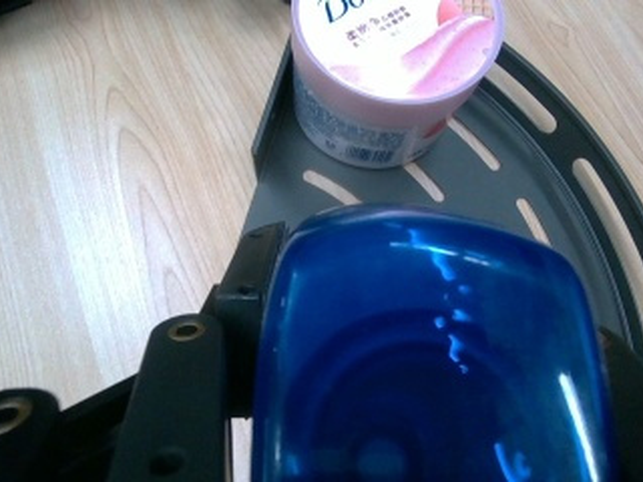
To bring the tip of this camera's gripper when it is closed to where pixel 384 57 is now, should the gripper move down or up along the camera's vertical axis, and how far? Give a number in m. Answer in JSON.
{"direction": "up", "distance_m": 0.085}

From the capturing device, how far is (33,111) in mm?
247

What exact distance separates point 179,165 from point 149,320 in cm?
8.6

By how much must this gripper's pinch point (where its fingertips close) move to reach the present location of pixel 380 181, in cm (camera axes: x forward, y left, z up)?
(13.6, -2.7, 4.0)

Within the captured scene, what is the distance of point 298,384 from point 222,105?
22.4 centimetres

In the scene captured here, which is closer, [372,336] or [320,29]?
[372,336]

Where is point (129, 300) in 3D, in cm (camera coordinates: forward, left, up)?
(22.3, 9.9, -3.1)

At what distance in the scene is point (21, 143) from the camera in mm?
241

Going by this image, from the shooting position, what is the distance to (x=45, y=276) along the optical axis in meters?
0.22

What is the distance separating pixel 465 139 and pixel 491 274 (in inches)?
8.36

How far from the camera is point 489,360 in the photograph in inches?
2.49

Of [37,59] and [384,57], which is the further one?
[37,59]

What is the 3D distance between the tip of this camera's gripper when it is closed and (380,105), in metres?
0.10

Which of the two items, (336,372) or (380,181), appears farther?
(380,181)

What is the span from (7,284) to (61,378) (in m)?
0.06

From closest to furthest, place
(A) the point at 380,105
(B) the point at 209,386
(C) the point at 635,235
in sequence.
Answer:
(B) the point at 209,386 → (A) the point at 380,105 → (C) the point at 635,235

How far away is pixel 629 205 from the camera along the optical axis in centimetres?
21.8

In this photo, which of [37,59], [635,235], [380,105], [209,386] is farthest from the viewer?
[37,59]

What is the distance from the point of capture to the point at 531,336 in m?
0.06

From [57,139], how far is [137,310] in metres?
0.11

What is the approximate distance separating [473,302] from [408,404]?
0.70 inches

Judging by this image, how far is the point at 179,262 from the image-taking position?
230 mm

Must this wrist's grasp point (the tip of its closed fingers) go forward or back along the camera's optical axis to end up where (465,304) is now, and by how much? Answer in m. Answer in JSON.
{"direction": "back", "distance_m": 0.047}

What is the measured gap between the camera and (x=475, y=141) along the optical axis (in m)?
0.26

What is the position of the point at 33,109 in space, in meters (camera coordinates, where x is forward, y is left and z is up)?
(0.247, 0.166, 0.076)

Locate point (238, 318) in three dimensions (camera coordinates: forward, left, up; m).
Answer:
(0.080, 0.015, -0.014)

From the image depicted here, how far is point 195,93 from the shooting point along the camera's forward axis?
257 mm
